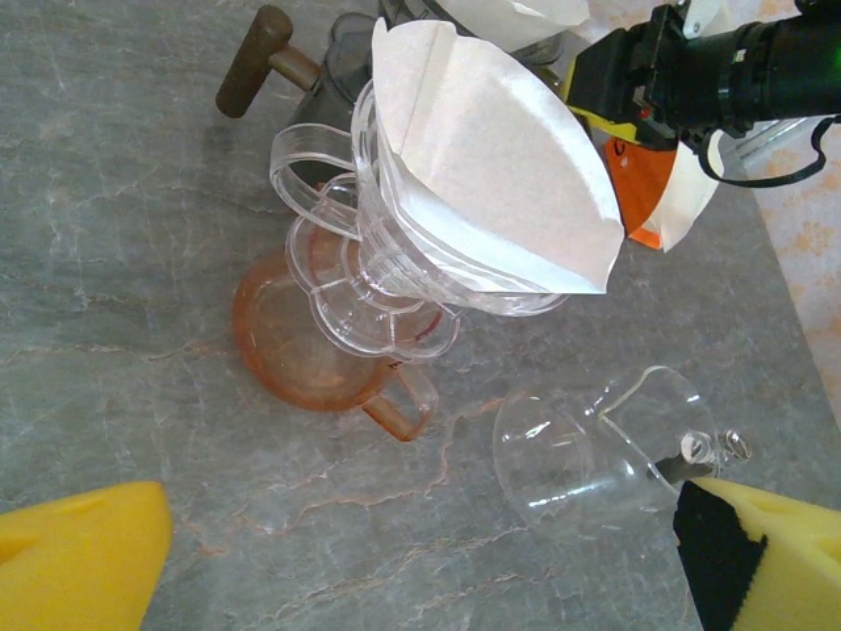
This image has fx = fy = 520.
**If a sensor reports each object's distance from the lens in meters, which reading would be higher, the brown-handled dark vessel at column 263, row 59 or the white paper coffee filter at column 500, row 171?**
the brown-handled dark vessel

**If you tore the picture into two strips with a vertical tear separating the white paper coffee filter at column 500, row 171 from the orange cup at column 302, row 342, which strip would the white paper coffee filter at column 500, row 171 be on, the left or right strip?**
right

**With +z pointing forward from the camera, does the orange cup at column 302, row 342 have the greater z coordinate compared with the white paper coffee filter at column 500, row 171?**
yes

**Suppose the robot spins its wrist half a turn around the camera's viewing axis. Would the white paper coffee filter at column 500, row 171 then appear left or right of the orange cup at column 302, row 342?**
left

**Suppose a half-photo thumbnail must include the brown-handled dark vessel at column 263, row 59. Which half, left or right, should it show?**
left

